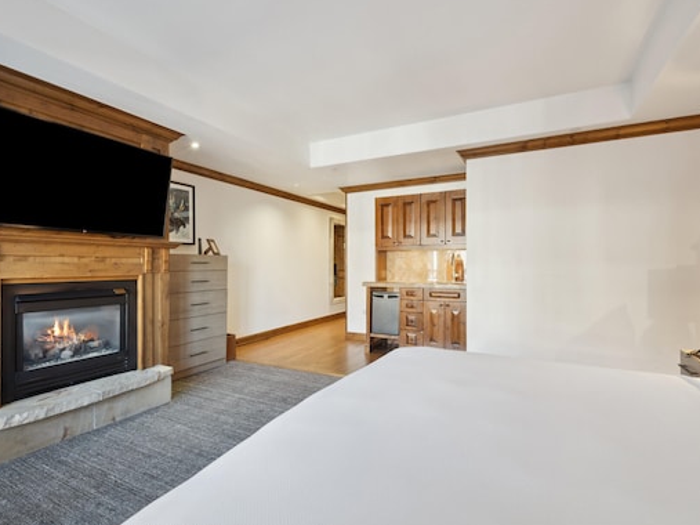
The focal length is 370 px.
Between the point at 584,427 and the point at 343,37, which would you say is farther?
the point at 343,37

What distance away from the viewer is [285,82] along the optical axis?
9.94 ft

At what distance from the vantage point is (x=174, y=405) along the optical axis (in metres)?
3.02

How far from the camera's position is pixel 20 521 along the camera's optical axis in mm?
1684

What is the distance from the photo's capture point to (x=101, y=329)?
2953 millimetres

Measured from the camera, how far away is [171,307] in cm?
371

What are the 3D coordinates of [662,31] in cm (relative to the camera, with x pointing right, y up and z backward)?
(191, 141, -222)

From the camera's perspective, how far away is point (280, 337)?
587cm

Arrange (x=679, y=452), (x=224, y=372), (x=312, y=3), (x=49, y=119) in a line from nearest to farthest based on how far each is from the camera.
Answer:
(x=679, y=452) < (x=312, y=3) < (x=49, y=119) < (x=224, y=372)

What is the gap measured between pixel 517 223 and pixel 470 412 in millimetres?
3024

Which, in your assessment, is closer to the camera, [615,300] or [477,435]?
[477,435]

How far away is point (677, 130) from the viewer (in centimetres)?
310

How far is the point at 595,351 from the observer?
11.1 ft

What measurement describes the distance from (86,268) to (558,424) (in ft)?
10.3

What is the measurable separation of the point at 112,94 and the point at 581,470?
336cm

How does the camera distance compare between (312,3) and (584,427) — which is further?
(312,3)

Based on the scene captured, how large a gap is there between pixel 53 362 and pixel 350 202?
13.8 feet

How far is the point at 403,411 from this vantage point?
1172 millimetres

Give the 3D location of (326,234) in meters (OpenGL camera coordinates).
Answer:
(-0.47, 0.57, -7.46)

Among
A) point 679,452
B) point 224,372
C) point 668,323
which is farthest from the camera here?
point 224,372

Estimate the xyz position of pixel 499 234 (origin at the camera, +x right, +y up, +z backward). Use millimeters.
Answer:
(1576, 297, -3838)

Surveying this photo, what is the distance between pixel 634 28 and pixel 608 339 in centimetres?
249

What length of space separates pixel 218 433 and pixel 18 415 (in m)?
1.14
